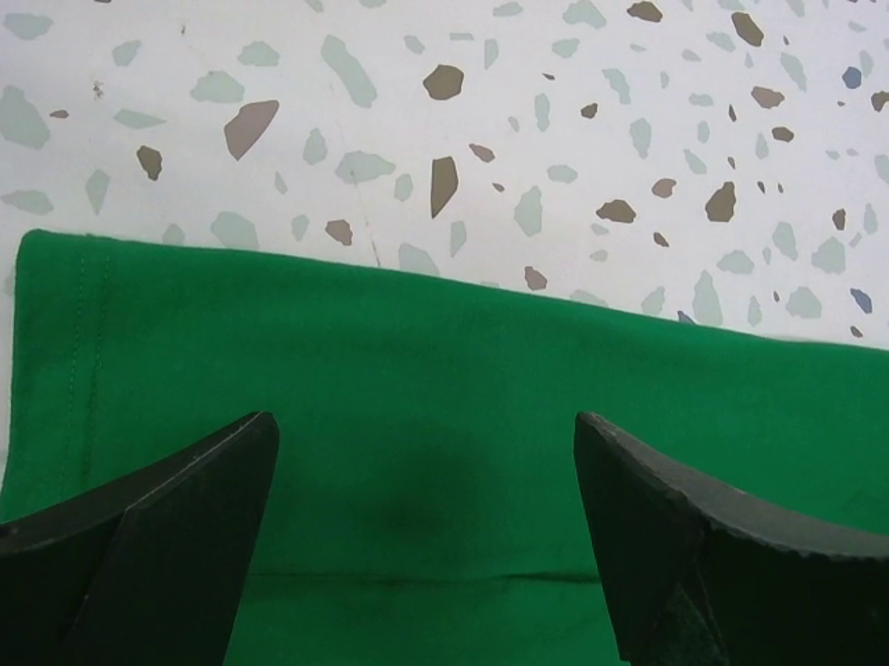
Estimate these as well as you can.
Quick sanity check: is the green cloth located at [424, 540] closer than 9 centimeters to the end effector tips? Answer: Yes
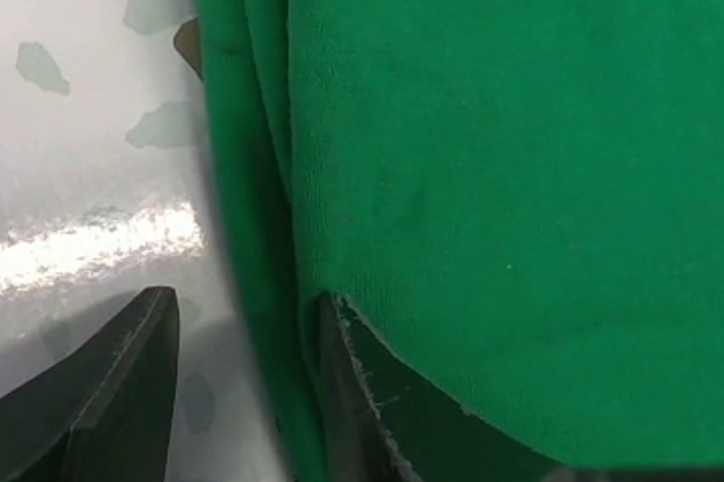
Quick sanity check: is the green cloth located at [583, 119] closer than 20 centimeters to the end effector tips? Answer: Yes
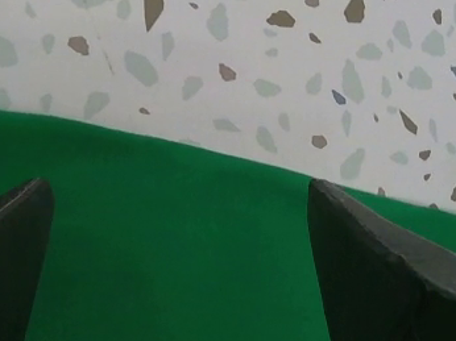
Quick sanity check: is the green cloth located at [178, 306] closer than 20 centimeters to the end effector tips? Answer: Yes
